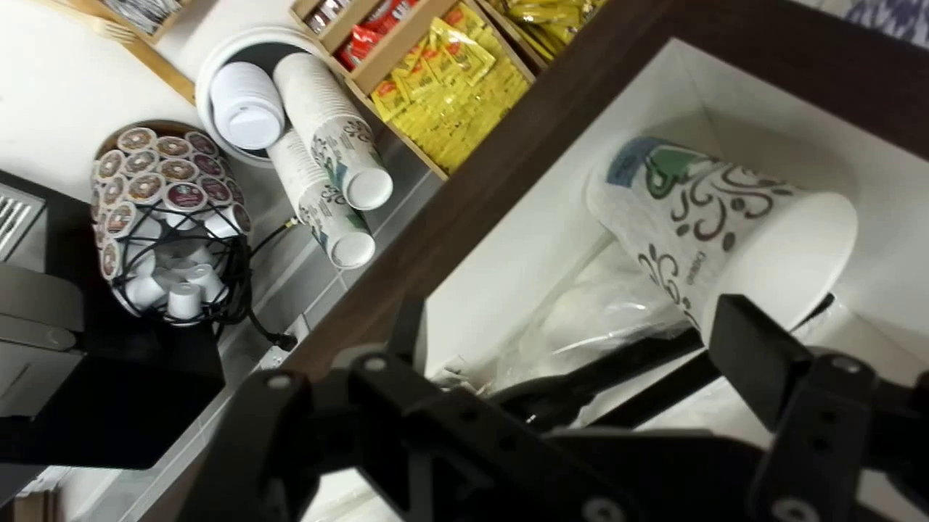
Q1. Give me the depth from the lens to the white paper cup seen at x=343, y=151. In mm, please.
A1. Close to 640 millimetres.

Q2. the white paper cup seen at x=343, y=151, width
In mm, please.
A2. My estimate is 65 millimetres.

